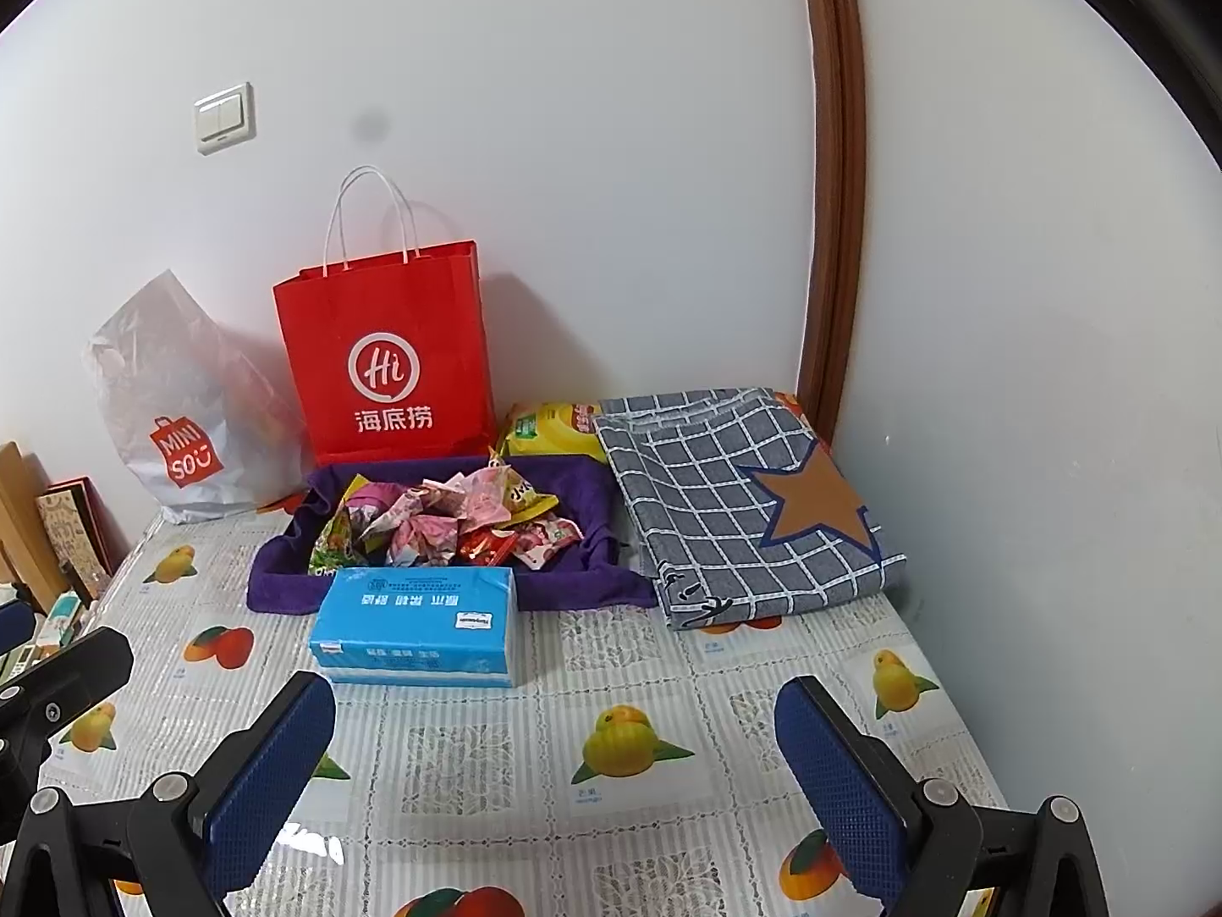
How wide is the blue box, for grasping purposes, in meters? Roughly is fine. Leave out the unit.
0.09
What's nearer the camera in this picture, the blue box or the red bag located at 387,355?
blue box
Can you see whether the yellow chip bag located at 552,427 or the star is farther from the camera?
yellow chip bag
